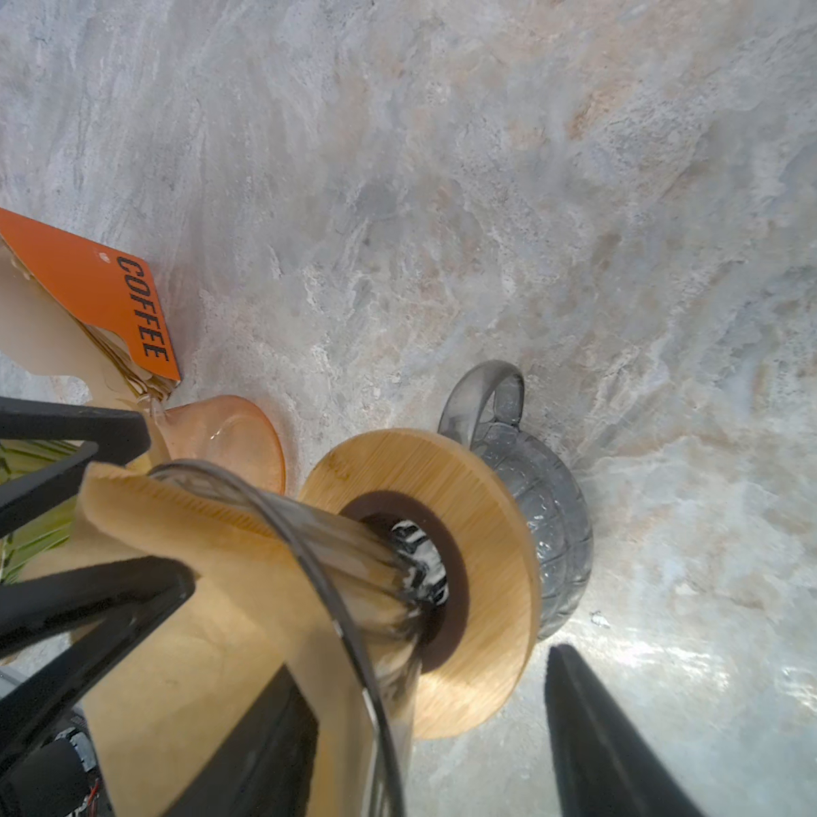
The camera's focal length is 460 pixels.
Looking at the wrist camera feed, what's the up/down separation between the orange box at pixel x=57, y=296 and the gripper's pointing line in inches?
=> Up: 0.5 inches.
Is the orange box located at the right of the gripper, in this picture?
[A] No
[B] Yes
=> [A]
